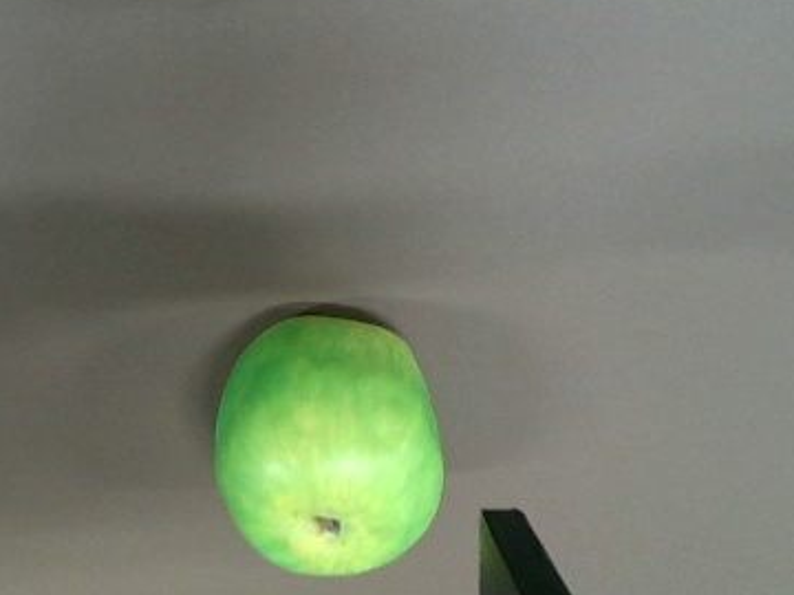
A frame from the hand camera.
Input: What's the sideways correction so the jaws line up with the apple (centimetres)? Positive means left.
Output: -2.5
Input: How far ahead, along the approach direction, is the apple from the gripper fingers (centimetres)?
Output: 9.7
